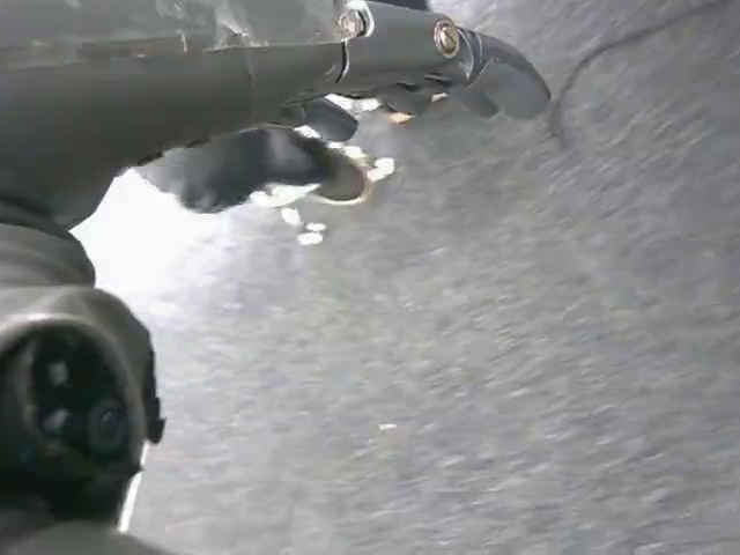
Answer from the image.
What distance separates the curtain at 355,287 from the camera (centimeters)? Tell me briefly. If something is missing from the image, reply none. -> none
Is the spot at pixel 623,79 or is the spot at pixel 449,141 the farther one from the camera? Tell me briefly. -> The spot at pixel 449,141, by depth.
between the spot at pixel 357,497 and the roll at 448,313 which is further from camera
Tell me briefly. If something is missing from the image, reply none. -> none
